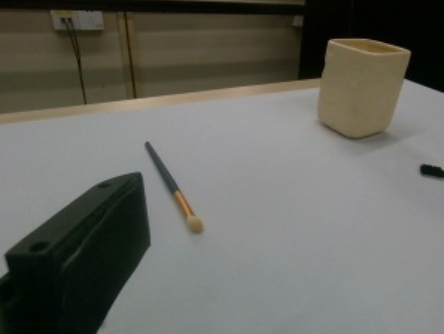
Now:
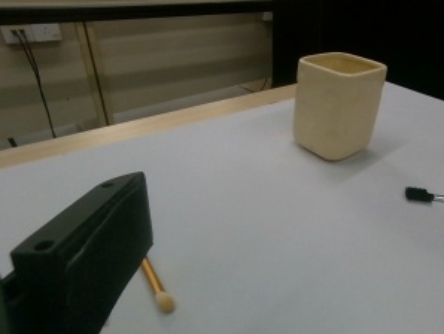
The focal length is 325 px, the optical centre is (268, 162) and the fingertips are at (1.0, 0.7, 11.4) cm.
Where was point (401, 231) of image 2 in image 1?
[414, 199]
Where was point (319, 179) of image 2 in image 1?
[340, 153]
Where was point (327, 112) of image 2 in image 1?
[351, 89]
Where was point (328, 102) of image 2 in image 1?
[354, 78]
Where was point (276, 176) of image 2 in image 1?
[298, 146]
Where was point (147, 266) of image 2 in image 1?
[179, 195]
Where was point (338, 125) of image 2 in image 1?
[361, 103]
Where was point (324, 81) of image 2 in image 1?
[350, 59]
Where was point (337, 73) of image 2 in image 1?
[364, 52]
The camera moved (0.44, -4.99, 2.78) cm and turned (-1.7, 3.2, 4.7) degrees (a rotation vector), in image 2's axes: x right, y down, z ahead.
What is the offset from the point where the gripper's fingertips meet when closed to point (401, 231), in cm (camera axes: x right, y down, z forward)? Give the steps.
Match in image 1: (414, 199)
Lens distortion: small
Corrected for the turn = (414, 199) rotated by (1.7, -3.2, -4.7) degrees = (394, 177)
Parallax in y = 177 − 231 = -54 px
Pixels from centre = 177 − 162 = 15 px
Depth = (focal length × move down − pixels from centre × move ahead) / parallax = (325 × (-4.99) − 15 × 2.78) / (-54) = (-1621.75 − 41.7) / (-54) = -1663.45 / (-54) = 30.8 cm
Right of the camera ≈ 12.7 cm
Down from the camera ≈ 6.6 cm
From the fingertips = (right, down, depth) − fingertips = (12.7, 6.6, 30.8) − (1.0, 0.7, 11.4) = (11.7, 5.9, 19.4) cm
Between the fingers? no
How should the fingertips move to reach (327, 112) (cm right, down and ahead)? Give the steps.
Match in image 1: (351, 89)
Lens distortion: small
Corrected for the turn = (351, 89) rotated by (1.7, -3.2, -4.7) degrees = (326, 74)
Parallax in y = 74 − 112 = -38 px
Pixels from centre = 74 − 162 = -88 px
Depth = (focal length × move down − pixels from centre × move ahead) / parallax = (325 × (-4.99) − (-88) × 2.78) / (-38) = (-1621.75 − (-244.64)) / (-38) = -1377.11 / (-38) = 36.2 cm
Right of the camera = (x − centre x) × depth / focal length = (327 − 268) × 36.2 / 325 = 6.6 cm
Down from the camera = (y − centre y) × depth / focal length = (112 − 162) × 36.2 / 325 = -5.6 cm
From the fingertips = (right, down, depth) − fingertips = (6.6, -5.6, 36.2) − (1.0, 0.7, 11.4) = (5.6, -6.3, 24.8) cm
Between the fingers? no
